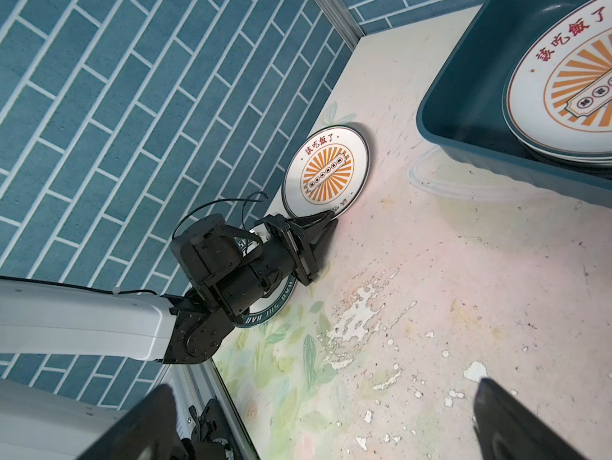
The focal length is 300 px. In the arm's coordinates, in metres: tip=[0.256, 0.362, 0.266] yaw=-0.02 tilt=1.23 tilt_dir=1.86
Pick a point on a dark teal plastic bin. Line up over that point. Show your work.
Dark teal plastic bin: pixel (455, 94)
Where the gripper would land: (519, 440)
Gap right in the picture ≈ 0.064 m, after correcting for the viewing angle (in raw pixels, the point is left of the landing spot)
Gap up in the picture ≈ 0.330 m
Picture right, in the arm's axes = (cos(yaw), sin(yaw)) = (cos(-0.02), sin(-0.02)) = (1.000, -0.020)
Picture up, in the arm's axes = (-sin(yaw), cos(yaw)) = (0.020, 1.000)
Move = gap right * picture right + gap up * picture up = 0.064 * (1.000, -0.020) + 0.330 * (0.020, 1.000) = (0.071, 0.329) m
Goal = tip + move = (0.256, 0.362) + (0.071, 0.329) = (0.327, 0.691) m
Length of the move = sqrt(0.071^2 + 0.329^2) = 0.337 m
Lined up to begin with (within 0.02 m)? 0.337 >= 0.02, so no
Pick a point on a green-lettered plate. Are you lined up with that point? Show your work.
Green-lettered plate: pixel (268, 314)
Where the gripper would land: (519, 440)
Gap right in the picture ≈ -0.309 m
Gap up in the picture ≈ 0.176 m
Picture right, in the arm's axes = (cos(yaw), sin(yaw)) = (cos(-0.02), sin(-0.02)) = (1.000, -0.020)
Picture up, in the arm's axes = (-sin(yaw), cos(yaw)) = (0.020, 1.000)
Move = gap right * picture right + gap up * picture up = -0.309 * (1.000, -0.020) + 0.176 * (0.020, 1.000) = (-0.305, 0.182) m
Goal = tip + move = (0.256, 0.362) + (-0.305, 0.182) = (-0.049, 0.544) m
Length of the move = sqrt((-0.305)^2 + 0.182^2) = 0.355 m
Lined up (within 0.02 m)? 0.355 >= 0.02, so no
